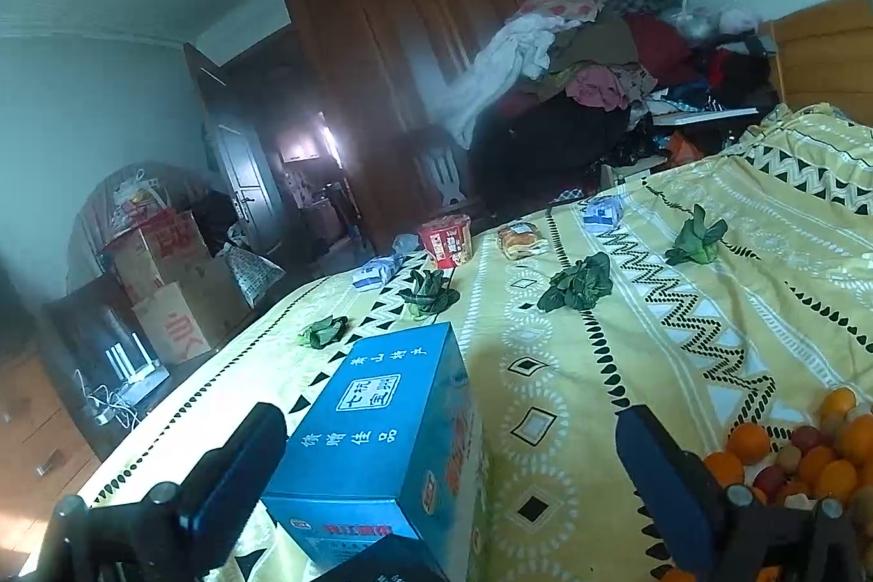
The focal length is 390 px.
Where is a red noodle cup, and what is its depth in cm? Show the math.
Pixel: (444, 237)
Edge pixels: (426, 249), (470, 234)
Apparent size = √((470 − 426)² + (249 − 234)²) = 46 px
Physical size ≈ 11.1 cm
Depth = focal length × physical size / apparent size = 390 × 11.1 / 46 = 94.1 cm
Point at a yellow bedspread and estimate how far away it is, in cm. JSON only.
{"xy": [750, 313], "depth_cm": 38.1}
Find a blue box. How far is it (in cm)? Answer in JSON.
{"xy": [384, 454], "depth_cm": 17.7}
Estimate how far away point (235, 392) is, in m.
0.629
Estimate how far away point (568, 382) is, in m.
0.391
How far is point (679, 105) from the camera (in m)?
1.141
